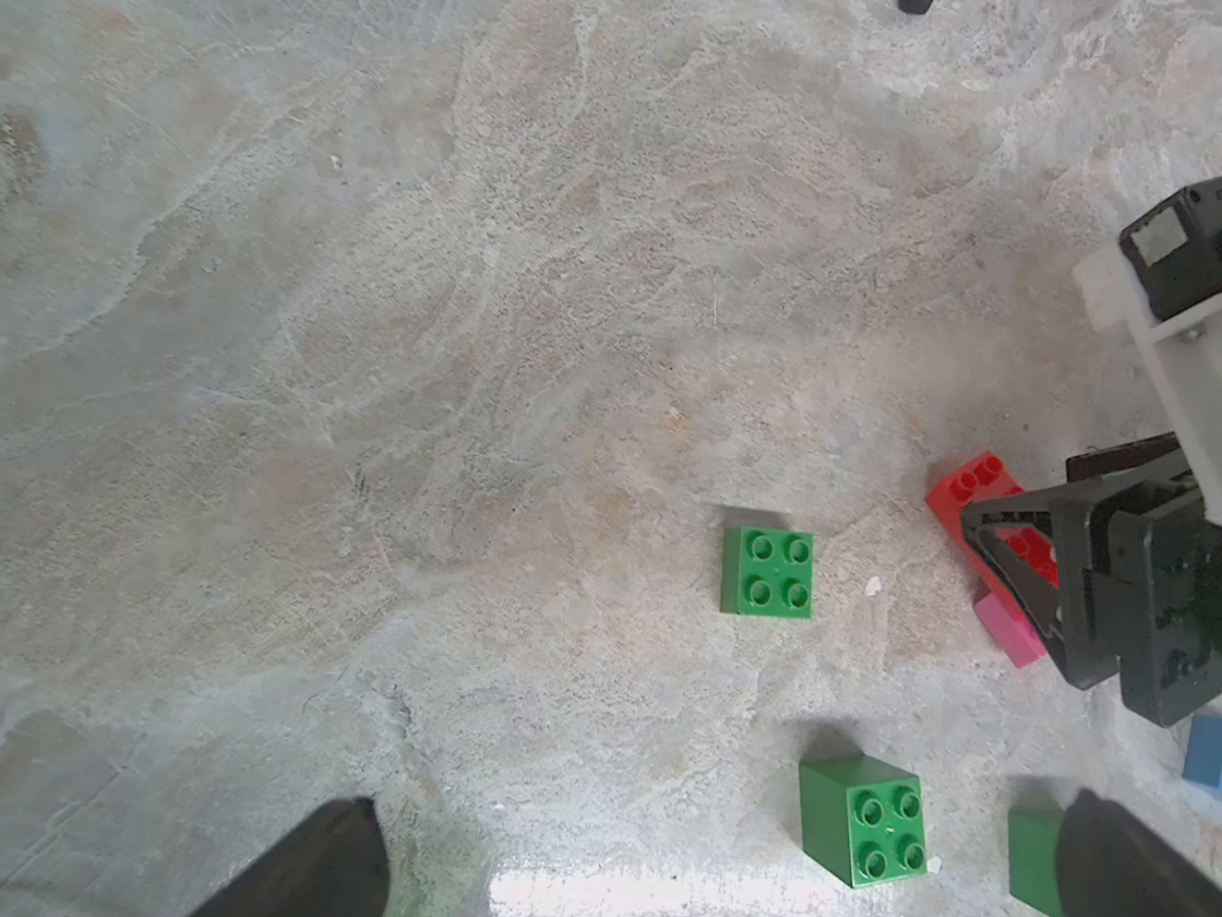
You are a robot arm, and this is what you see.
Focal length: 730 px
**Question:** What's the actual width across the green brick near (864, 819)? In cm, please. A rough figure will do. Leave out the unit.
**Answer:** 5

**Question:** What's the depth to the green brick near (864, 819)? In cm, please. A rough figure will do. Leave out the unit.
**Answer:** 27

